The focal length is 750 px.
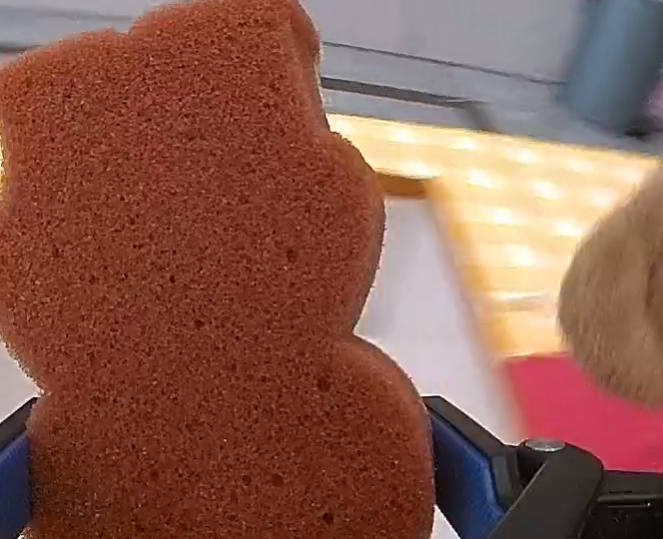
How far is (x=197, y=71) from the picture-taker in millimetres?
102

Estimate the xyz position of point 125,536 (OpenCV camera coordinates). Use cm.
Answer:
(-3.1, 4.2, 10.7)

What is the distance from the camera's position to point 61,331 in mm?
103

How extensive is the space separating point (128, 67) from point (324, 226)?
0.118 ft

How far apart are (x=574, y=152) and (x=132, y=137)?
0.70 metres

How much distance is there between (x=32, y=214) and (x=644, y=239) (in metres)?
0.14

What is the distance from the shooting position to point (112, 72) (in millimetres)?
101

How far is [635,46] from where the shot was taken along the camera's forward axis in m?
1.68

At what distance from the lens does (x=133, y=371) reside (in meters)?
0.10

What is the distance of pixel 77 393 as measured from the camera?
0.342ft

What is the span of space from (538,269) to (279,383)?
0.49 m

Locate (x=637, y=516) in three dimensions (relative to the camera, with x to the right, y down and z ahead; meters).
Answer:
(0.042, 0.033, 0.092)

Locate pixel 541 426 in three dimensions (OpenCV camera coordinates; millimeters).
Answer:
(83, 61, 281)

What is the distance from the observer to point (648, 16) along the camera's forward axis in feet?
5.32

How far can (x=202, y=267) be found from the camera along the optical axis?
0.10 meters

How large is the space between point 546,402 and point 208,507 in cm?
21.3

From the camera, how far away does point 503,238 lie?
22.91 inches

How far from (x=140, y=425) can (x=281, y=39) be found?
6.0 cm
